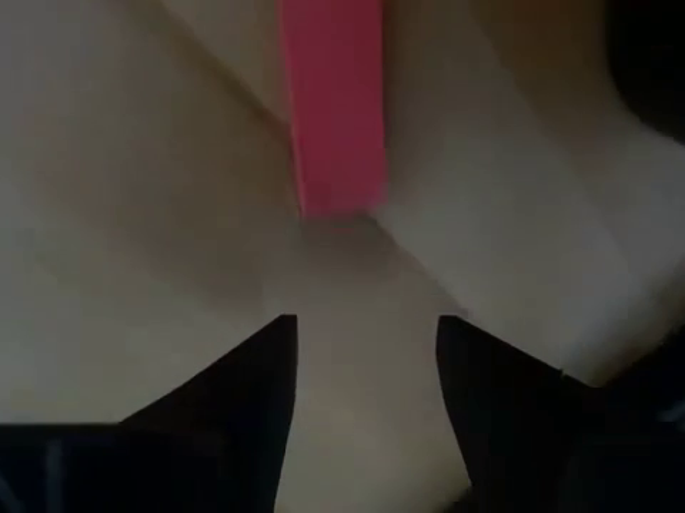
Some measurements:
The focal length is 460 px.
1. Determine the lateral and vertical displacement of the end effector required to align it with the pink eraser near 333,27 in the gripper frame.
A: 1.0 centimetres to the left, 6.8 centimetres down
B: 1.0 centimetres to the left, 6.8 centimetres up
B
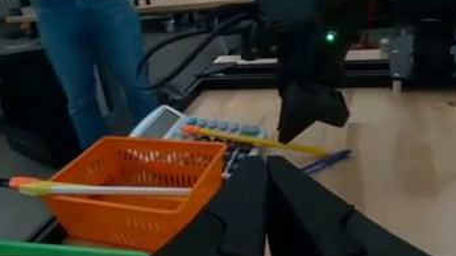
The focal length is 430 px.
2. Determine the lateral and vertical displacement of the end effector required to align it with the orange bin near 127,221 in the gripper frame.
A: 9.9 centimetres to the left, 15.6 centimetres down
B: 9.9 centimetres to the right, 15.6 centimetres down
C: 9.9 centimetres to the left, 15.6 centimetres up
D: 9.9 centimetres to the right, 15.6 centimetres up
A
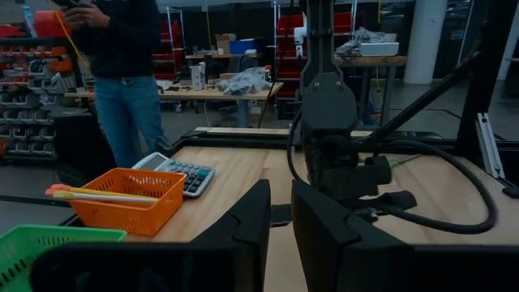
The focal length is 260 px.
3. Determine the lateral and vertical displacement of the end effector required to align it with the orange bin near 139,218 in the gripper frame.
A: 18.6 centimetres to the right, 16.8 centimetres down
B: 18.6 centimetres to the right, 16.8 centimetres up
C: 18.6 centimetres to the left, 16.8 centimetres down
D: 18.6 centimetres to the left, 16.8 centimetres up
C
